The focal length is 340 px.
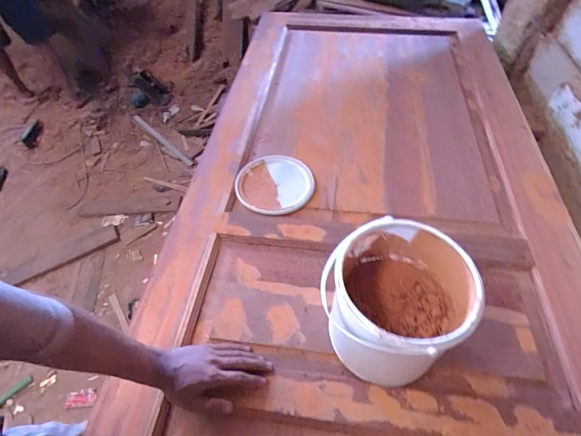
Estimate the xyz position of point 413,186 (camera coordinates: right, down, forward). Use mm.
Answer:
(287, -74, 802)

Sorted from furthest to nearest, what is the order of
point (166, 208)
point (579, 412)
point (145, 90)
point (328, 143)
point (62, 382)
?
point (145, 90)
point (166, 208)
point (62, 382)
point (328, 143)
point (579, 412)

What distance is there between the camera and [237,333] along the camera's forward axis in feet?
1.95

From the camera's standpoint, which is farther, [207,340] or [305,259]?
[305,259]

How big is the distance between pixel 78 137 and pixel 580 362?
2894 millimetres

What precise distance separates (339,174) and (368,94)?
316 mm

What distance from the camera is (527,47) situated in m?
1.15

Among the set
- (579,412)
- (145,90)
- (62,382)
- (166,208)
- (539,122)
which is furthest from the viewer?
(145,90)

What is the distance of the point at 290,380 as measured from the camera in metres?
0.53

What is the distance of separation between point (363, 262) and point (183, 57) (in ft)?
8.21

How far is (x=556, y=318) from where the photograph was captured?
1.945 ft

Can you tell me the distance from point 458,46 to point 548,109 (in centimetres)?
38.4

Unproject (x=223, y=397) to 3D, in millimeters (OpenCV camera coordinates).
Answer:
(-99, 265, 506)

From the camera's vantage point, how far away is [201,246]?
683mm

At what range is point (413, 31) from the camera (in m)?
1.28

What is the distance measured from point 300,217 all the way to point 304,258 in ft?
0.34

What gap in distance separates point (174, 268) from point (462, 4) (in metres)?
1.89

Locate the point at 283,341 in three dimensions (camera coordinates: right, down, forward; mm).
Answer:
(-12, 210, 583)

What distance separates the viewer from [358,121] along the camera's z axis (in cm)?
91.3

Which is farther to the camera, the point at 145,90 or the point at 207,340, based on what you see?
the point at 145,90

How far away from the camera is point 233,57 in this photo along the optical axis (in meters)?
2.48

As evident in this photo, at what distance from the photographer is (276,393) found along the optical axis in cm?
51.8

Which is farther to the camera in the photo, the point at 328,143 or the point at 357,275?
the point at 328,143
